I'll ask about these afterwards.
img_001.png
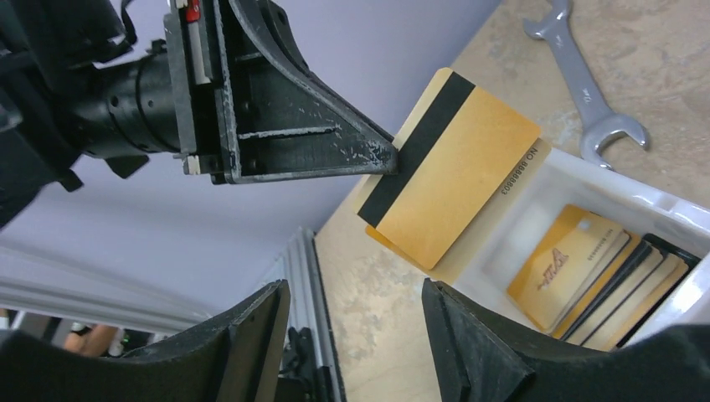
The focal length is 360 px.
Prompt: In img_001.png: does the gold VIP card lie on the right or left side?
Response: right

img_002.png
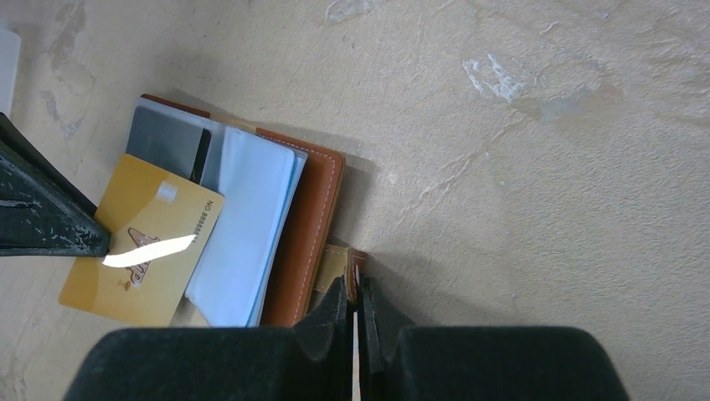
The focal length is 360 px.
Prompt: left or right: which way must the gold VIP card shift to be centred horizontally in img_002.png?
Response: right

